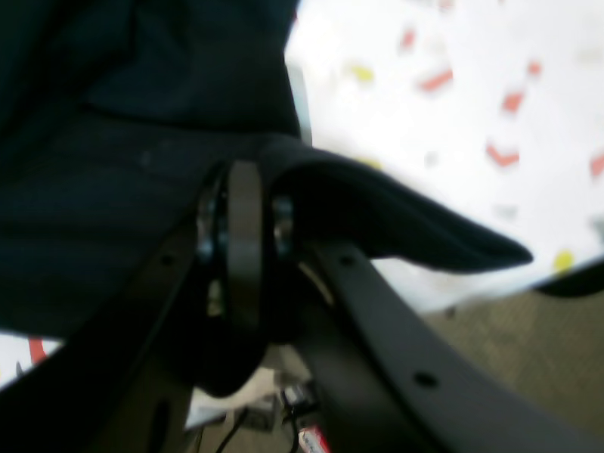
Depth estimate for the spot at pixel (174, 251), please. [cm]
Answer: I'd say 8.6 cm.
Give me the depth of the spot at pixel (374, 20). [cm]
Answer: Approximately 15.8 cm.
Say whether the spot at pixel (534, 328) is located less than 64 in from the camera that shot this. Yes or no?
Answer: Yes.
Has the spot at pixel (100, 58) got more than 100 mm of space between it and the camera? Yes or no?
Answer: Yes.
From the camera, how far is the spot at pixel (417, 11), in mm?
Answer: Approximately 156 mm.
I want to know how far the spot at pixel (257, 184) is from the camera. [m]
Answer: 0.100 m.
